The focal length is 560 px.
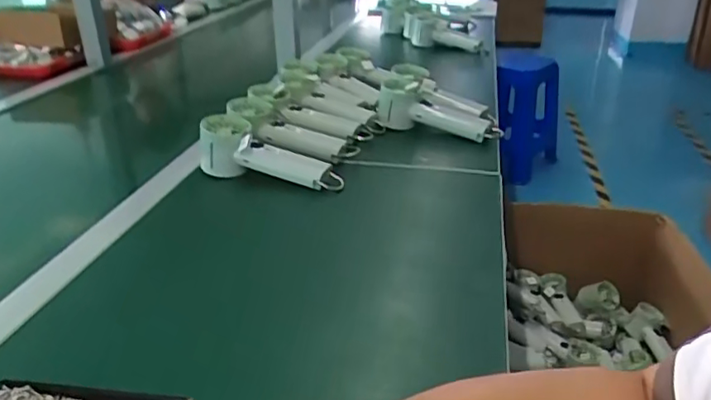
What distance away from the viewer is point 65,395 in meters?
0.38

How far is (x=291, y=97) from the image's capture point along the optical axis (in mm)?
858

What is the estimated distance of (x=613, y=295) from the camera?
1304mm

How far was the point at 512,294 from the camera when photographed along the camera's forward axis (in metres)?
1.26

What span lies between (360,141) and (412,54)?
2.653 ft

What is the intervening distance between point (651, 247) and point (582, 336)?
1.029 ft

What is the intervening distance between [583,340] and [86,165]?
124.0cm

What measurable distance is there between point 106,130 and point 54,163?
0.519 feet

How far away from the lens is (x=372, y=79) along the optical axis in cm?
101.6

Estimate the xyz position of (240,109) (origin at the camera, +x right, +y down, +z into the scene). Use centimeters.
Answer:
(-15.7, -12.4, 77.2)

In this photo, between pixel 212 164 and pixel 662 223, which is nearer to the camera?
pixel 212 164

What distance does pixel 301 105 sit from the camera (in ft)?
2.80

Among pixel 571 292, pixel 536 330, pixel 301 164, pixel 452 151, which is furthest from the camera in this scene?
pixel 571 292

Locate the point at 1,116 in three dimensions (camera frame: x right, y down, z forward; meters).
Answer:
(-0.805, -0.191, 1.279)

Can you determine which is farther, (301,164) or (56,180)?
(56,180)

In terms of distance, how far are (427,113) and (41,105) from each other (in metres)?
0.94

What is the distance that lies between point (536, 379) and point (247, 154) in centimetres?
47.1

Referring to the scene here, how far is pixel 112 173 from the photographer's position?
143.7cm

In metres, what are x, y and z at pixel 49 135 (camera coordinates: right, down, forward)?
(-0.726, -0.152, 1.334)

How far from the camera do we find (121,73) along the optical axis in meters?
1.32

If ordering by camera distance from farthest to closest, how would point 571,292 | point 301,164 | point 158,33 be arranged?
point 158,33, point 571,292, point 301,164

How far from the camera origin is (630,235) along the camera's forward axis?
1.33 meters

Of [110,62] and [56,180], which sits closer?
[110,62]
